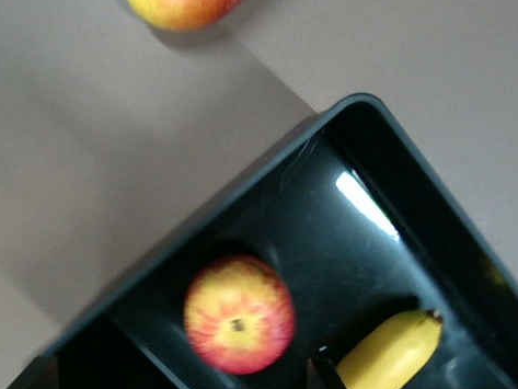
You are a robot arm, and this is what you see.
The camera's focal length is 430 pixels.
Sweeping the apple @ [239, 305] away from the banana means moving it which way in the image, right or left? left
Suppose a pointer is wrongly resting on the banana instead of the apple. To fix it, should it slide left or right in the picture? left
